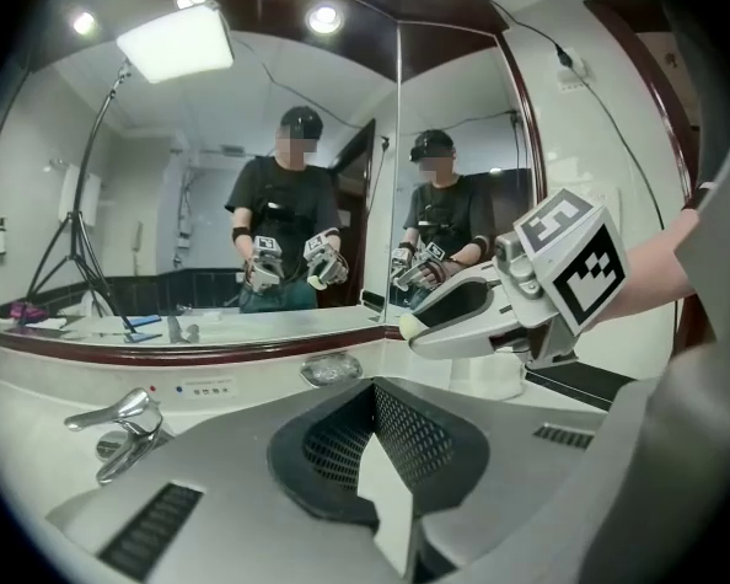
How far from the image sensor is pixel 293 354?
317 millimetres

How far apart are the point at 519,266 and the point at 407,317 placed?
0.387 ft

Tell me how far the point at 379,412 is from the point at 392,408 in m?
0.016

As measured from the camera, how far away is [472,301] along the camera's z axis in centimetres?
18.3

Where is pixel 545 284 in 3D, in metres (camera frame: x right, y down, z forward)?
(0.107, -0.004, 0.084)

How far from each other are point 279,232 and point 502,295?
91.9 centimetres

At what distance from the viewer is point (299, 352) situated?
1.059 feet

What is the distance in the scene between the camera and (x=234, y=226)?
2.371ft

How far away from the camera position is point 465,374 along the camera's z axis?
15.34 inches

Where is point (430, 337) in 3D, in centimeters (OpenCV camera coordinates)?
(6.0, 4.2, 16.2)

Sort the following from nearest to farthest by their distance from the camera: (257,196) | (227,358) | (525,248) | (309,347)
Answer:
1. (525,248)
2. (227,358)
3. (309,347)
4. (257,196)

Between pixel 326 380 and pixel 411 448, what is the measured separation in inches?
9.68

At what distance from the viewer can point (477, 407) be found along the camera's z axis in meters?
0.065

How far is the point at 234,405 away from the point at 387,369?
0.336 meters

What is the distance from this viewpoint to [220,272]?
187.9 centimetres

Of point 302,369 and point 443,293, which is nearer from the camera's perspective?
point 443,293

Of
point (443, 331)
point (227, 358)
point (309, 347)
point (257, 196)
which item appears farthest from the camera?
point (257, 196)

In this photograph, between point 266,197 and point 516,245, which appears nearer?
point 516,245

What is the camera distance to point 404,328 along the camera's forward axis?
0.189 meters

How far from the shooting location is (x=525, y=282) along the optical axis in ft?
0.376

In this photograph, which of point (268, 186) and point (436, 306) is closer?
point (436, 306)

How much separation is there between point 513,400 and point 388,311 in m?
0.360

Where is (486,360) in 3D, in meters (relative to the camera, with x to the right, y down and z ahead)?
(0.265, 0.155, 0.353)
